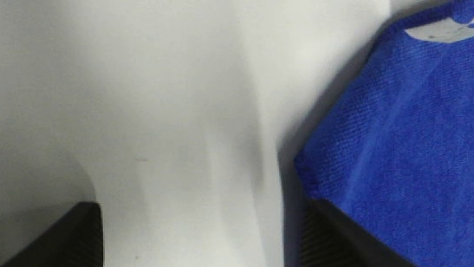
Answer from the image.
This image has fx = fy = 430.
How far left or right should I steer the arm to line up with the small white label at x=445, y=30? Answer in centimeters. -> About 9.2cm right, I think.
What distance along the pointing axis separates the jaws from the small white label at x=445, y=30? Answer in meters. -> That'd be 0.058m.
